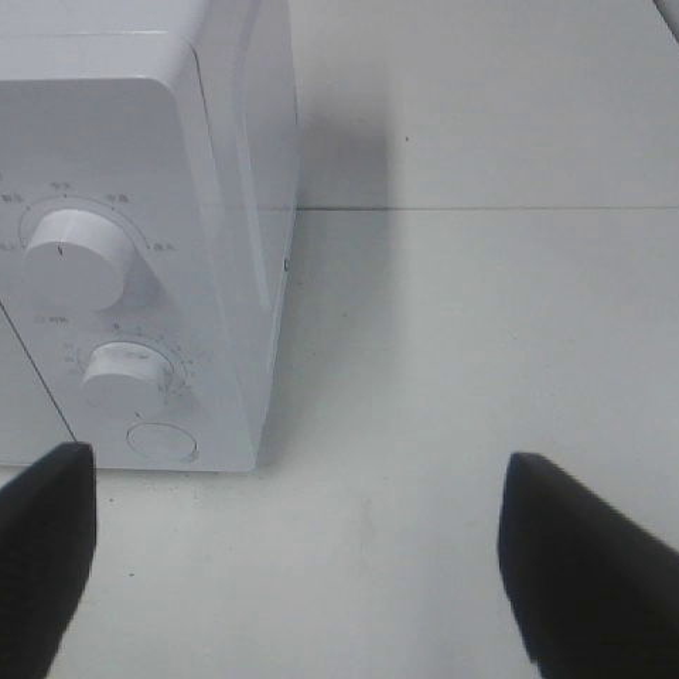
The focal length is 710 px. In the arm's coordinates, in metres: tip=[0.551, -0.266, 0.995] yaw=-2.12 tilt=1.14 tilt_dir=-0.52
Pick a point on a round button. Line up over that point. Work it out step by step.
Round button: pixel (79, 255)
Where the gripper would land: below the picture
Error right in the picture: about -0.079 m
Error up in the picture: about 0.125 m
Picture right, in the arm's axes = (cos(yaw), sin(yaw)) = (cos(-2.12), sin(-2.12)) = (-0.522, -0.853)
Picture up, in the arm's axes = (-sin(yaw), cos(yaw)) = (0.853, -0.522)
Move = error right * picture right + error up * picture up = -0.079 * (-0.522, -0.853) + 0.125 * (0.853, -0.522) = (0.148, 0.002) m
New position = tip + move = (0.551, -0.266) + (0.148, 0.002) = (0.699, -0.264) m
Distance to move = sqrt(0.148^2 + 0.002^2) = 0.148 m
Lined up before moving (within 0.02 m)? 0.148 >= 0.02, so no
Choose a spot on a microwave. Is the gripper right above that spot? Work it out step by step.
Microwave: pixel (75, 166)
Where the gripper would land: below the picture
Error right in the picture: about -0.076 m
Error up in the picture: about 0.140 m
Picture right, in the arm's axes = (cos(yaw), sin(yaw)) = (cos(-2.12), sin(-2.12)) = (-0.522, -0.853)
Picture up, in the arm's axes = (-sin(yaw), cos(yaw)) = (0.853, -0.522)
Move = error right * picture right + error up * picture up = -0.076 * (-0.522, -0.853) + 0.140 * (0.853, -0.522) = (0.159, -0.008) m
New position = tip + move = (0.551, -0.266) + (0.159, -0.008) = (0.710, -0.274) m
Distance to move = sqrt(0.159^2 + (-0.008)^2) = 0.159 m
Lined up (within 0.02 m)? 0.159 >= 0.02, so no
